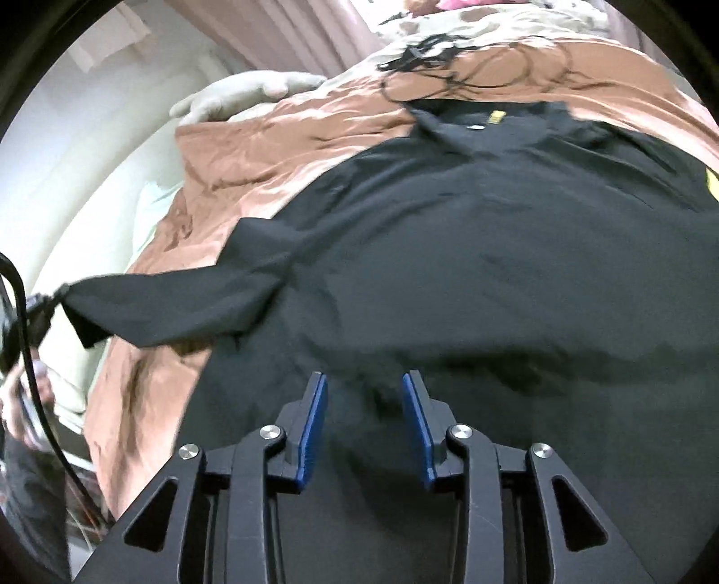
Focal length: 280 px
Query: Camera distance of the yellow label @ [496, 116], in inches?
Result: Maybe 11.2 inches.
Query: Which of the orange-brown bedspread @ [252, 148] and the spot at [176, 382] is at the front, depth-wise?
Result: It looks like the spot at [176, 382] is nearer.
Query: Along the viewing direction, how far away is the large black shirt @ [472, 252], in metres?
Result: 0.192 metres, roughly.
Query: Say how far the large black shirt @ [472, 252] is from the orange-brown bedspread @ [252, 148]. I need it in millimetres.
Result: It's about 634 millimetres.
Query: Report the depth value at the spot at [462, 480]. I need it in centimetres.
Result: Maybe 6.3 centimetres.
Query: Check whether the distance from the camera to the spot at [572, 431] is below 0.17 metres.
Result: Yes.
